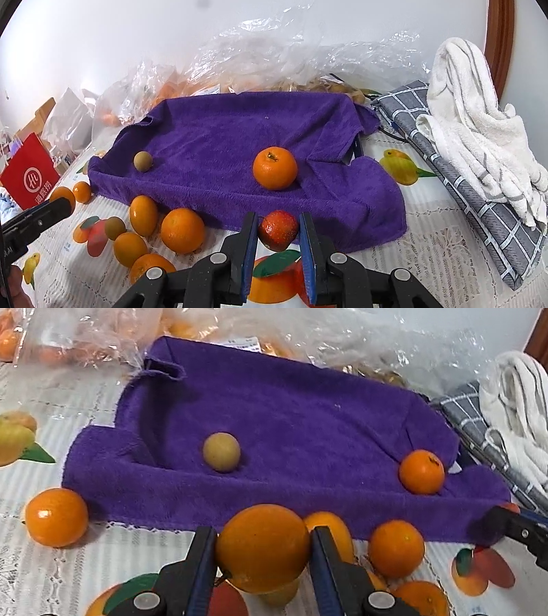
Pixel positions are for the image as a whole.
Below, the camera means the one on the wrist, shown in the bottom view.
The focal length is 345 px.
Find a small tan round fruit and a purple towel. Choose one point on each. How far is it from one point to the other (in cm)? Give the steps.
Small tan round fruit: pixel (221, 452), depth ≈ 23.3 cm
Purple towel: pixel (296, 419), depth ≈ 33.6 cm
Gap across the image ≈ 6.8 cm
Depth gap = 33.6 - 23.3 = 10.3 cm
Distance = √(gap across the image² + depth gap²) = √(6.8² + 10.3²) = 12.3 cm
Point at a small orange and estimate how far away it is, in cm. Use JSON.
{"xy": [422, 471], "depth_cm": 27.3}
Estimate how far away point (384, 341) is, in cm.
41.0
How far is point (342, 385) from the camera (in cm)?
38.7
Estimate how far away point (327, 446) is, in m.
0.312
